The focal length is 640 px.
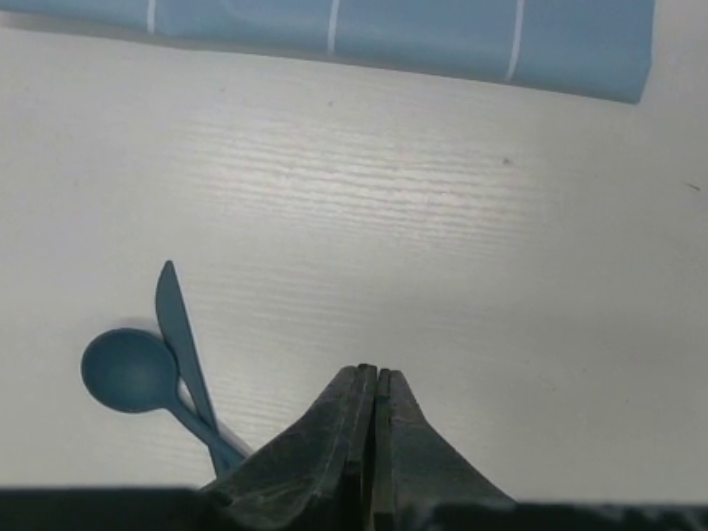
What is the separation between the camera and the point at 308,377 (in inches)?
12.43

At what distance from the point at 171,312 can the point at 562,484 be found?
0.693 feet

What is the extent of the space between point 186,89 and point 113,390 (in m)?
0.149

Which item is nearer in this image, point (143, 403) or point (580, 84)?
point (580, 84)

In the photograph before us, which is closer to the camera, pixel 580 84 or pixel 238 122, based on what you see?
pixel 580 84

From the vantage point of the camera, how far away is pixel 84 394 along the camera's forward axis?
12.83 inches

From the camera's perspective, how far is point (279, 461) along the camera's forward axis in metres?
0.088

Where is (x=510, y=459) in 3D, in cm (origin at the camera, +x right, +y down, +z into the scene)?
(7.7, 9.6, 30.7)

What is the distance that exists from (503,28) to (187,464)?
0.259m

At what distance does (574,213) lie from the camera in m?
0.303

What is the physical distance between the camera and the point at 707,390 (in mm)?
298

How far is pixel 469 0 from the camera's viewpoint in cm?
29.5

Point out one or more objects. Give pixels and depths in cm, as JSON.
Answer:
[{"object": "knife", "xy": [177, 326], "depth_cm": 32.0}, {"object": "spoon", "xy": [128, 371], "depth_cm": 31.4}]

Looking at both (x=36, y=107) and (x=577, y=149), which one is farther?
(x=36, y=107)

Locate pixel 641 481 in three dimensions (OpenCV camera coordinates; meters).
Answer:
(0.142, 0.106, 0.301)

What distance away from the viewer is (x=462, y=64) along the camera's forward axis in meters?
0.297

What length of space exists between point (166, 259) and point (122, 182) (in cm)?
4.3

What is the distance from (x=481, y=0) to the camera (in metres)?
0.295
